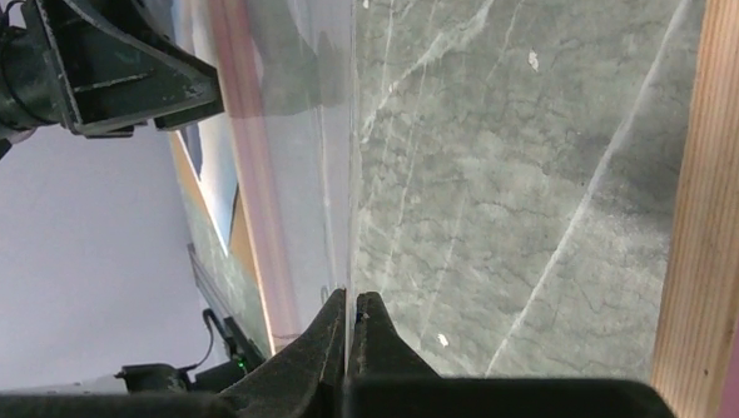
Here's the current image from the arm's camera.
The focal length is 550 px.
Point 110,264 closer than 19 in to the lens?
nope
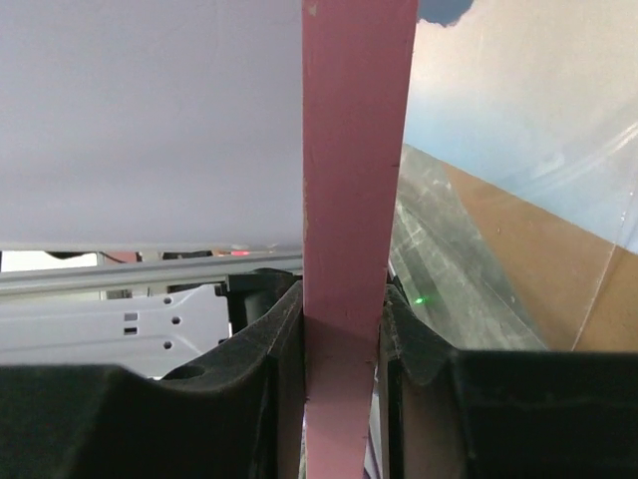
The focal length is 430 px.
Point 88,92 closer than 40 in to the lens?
yep
